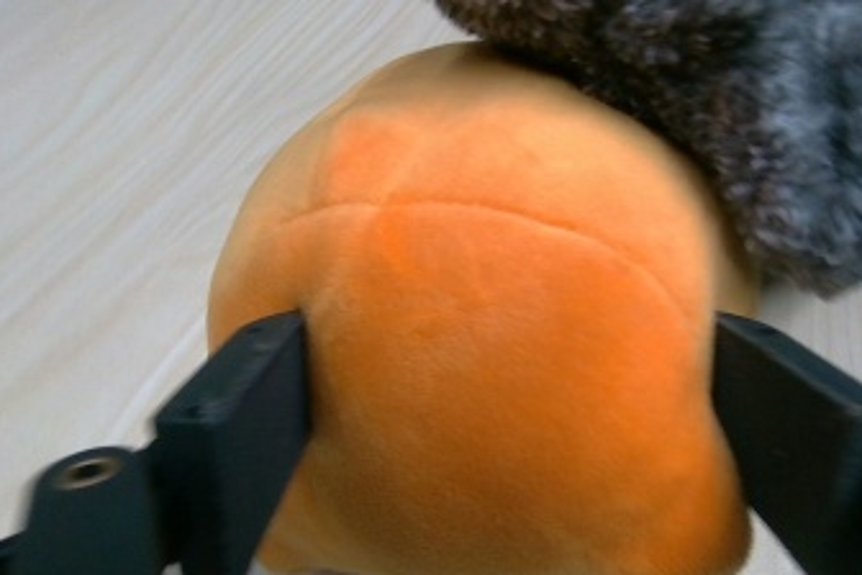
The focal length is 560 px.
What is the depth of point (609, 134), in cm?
8.5
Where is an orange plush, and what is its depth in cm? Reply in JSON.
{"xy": [486, 234], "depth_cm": 7.6}
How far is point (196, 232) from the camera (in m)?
0.216
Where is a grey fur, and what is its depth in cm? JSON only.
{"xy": [781, 85], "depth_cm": 9.9}
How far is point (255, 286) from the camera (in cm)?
8.9
